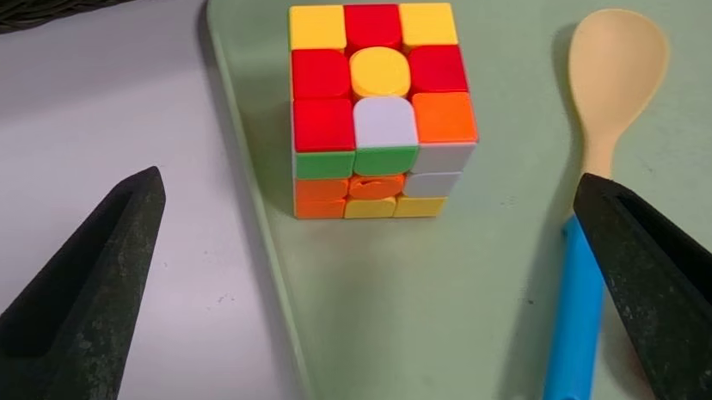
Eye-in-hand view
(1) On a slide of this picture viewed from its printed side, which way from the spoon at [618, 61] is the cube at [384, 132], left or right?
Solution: left
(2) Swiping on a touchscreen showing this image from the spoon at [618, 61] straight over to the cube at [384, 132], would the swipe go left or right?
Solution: left
